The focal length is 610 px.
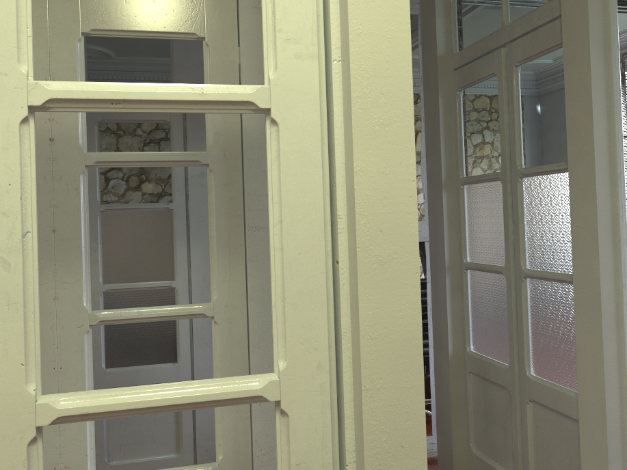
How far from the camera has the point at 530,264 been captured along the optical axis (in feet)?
8.53

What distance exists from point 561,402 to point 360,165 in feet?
6.35

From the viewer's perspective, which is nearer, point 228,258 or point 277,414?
point 277,414

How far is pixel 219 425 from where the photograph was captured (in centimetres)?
175

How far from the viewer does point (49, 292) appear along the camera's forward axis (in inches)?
63.7

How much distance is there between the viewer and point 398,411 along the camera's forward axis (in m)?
0.92

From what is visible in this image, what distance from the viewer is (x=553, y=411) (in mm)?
2510

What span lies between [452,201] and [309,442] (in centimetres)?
238

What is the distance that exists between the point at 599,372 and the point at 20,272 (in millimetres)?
1921

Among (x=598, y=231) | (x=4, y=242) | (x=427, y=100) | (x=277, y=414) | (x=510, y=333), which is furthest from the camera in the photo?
(x=427, y=100)

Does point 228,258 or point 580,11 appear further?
point 580,11

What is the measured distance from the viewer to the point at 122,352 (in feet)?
10.3

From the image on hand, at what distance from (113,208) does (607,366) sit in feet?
7.64

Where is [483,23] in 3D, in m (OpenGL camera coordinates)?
(0.81, 1.00, -2.85)

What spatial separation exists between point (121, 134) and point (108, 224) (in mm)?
470

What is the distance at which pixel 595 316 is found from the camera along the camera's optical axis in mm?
2102

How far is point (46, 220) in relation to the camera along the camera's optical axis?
1613mm

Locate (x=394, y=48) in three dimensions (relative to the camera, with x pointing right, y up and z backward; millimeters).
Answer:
(123, 283, -907)

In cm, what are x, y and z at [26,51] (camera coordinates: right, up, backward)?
(-40, 25, -82)

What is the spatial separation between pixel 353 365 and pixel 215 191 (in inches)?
36.3

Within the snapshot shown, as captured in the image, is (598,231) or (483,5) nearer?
(598,231)

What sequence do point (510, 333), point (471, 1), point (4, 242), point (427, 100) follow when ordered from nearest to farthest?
1. point (4, 242)
2. point (510, 333)
3. point (471, 1)
4. point (427, 100)

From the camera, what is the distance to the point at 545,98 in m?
2.44
